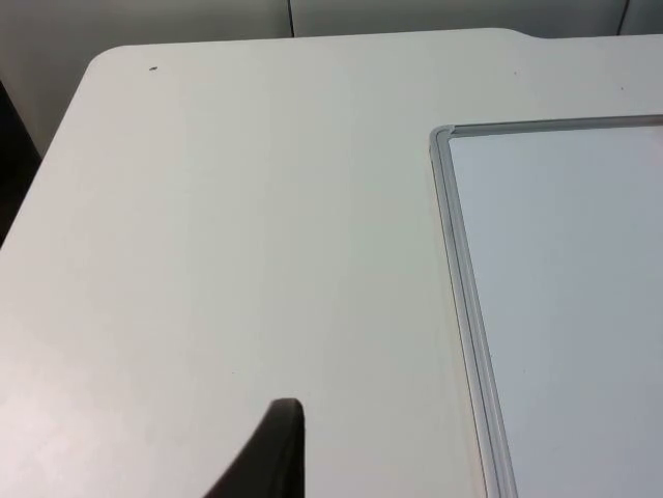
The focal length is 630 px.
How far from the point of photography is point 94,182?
1.960ft

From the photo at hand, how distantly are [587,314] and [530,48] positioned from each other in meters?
0.37

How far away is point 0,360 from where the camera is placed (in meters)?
0.47

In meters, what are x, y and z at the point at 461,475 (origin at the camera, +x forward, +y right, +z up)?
(0.393, 0.077, -0.132)

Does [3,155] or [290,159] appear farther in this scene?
[3,155]

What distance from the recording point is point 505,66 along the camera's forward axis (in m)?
0.69

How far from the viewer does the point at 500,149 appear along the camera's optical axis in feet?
1.94

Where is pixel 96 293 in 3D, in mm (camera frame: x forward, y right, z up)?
(505, -188, -26)

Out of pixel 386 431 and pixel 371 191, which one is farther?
pixel 371 191

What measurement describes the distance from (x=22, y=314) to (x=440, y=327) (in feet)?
1.05

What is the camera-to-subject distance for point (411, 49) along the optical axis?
724mm

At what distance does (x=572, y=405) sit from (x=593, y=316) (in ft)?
0.25

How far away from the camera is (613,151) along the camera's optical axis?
1.901 feet

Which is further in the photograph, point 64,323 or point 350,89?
point 350,89

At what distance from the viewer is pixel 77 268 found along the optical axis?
1.722 ft

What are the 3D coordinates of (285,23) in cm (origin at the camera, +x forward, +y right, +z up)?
(80.1, -6.3, 29.7)

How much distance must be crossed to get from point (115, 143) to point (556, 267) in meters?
0.43

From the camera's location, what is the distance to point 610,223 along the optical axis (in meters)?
0.52

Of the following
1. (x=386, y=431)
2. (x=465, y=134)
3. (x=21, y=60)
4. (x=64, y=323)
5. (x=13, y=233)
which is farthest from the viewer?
(x=21, y=60)

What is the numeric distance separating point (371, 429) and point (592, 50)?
1.680 ft

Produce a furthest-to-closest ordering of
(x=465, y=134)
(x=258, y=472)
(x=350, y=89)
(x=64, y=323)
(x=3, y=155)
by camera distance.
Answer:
(x=3, y=155) → (x=350, y=89) → (x=465, y=134) → (x=64, y=323) → (x=258, y=472)

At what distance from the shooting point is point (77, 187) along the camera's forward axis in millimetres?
594

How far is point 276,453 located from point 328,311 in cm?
39.2
